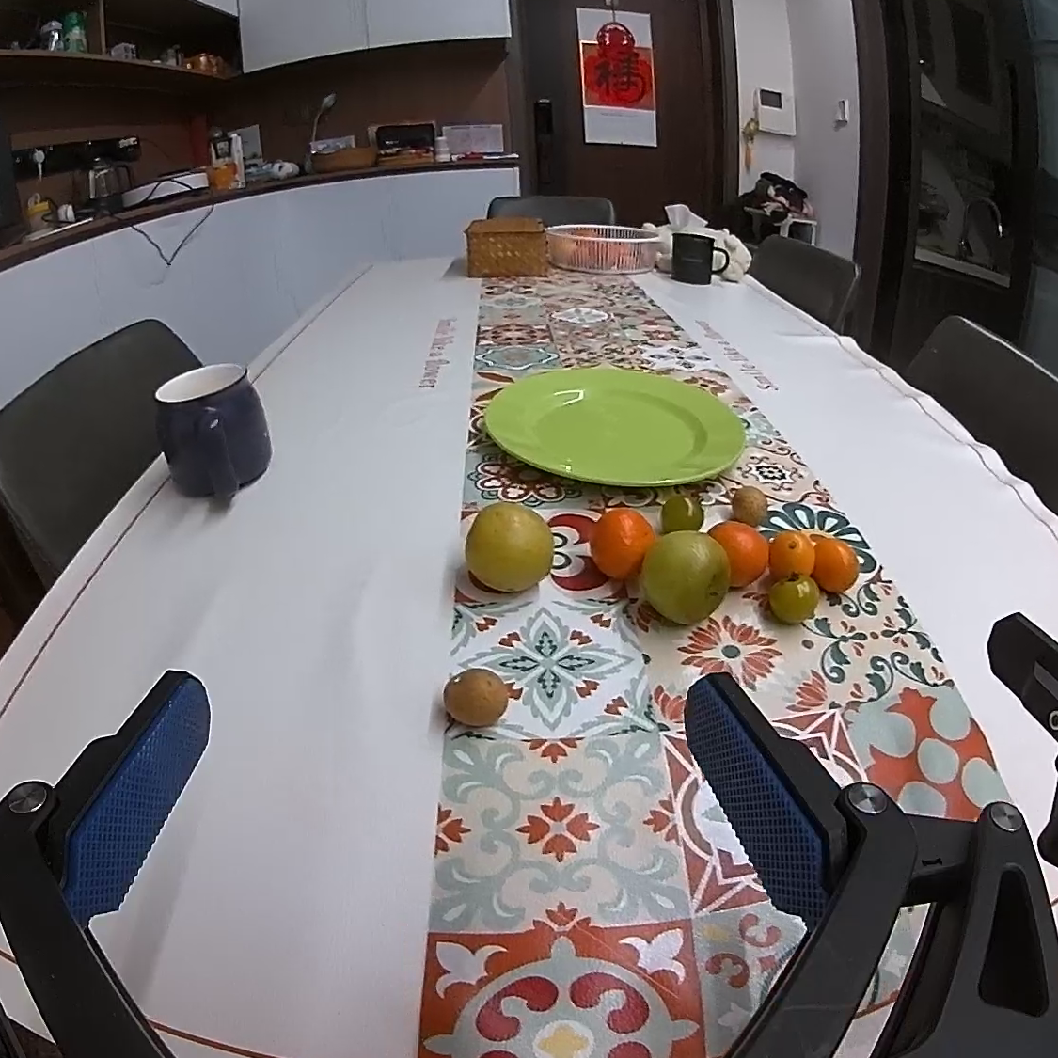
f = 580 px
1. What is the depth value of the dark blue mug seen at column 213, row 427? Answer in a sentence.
The dark blue mug seen at column 213, row 427 lies at roughly 15.2 in from the camera.
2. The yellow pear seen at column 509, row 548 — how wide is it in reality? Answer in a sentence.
The physical width of the yellow pear seen at column 509, row 548 comes out to 1.9 in.
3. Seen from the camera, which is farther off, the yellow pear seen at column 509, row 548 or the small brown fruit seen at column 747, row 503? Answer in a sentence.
For the yellow pear seen at column 509, row 548 versus the small brown fruit seen at column 747, row 503, the deeper object is the small brown fruit.
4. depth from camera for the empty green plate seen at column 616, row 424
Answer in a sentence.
In this image, the depth of the empty green plate seen at column 616, row 424 is roughly 19.0 in.
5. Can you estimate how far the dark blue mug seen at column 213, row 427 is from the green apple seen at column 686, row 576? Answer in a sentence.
The distance of the green apple seen at column 686, row 576 from the dark blue mug seen at column 213, row 427 is about 12.7 in.
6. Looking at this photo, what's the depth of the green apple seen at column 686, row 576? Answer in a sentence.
Along the camera's viewing axis, the green apple seen at column 686, row 576 is 10.6 in out.
